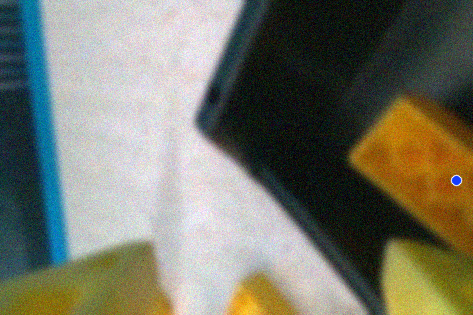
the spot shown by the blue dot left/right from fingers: 64 mm right.
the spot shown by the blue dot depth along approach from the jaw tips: 45 mm.
